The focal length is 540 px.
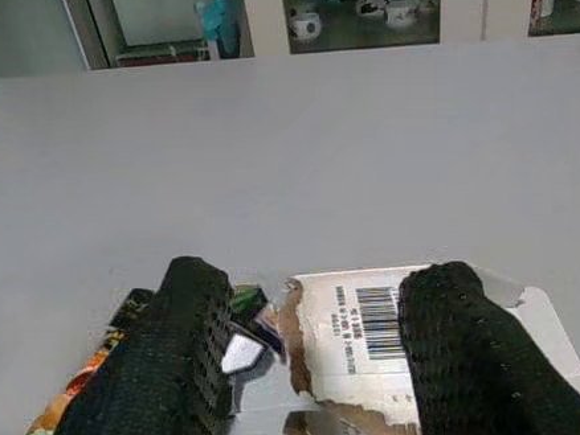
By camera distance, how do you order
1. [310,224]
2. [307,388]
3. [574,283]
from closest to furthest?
[307,388], [574,283], [310,224]

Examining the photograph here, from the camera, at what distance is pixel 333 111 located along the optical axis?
39.0cm

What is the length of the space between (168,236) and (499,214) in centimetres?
16.7

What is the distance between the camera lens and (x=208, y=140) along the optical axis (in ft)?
1.265

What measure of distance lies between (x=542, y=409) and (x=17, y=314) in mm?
250

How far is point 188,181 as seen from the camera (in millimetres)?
337

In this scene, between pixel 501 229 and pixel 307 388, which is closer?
pixel 307 388

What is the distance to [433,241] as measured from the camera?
0.800 feet

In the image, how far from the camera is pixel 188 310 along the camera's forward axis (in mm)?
79

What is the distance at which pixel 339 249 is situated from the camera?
9.82 inches

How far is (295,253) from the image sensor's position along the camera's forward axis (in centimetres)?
25.2

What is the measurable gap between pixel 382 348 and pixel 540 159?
0.594 ft

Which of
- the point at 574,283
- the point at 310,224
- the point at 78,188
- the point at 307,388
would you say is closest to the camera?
the point at 307,388

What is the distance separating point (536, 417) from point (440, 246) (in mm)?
182

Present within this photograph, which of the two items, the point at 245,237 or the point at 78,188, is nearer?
the point at 245,237

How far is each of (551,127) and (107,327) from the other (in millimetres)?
267

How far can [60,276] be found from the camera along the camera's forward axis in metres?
0.272

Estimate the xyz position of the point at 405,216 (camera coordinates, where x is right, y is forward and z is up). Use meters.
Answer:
(0.056, 0.264, 0.000)

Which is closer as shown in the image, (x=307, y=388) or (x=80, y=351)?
(x=307, y=388)

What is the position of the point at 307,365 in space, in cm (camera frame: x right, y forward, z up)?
(0.5, 16.1, -4.5)

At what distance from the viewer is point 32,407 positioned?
0.202 m

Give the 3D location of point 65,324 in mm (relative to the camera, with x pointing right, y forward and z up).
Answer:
(-103, 240, -49)

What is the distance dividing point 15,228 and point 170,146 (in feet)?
0.392
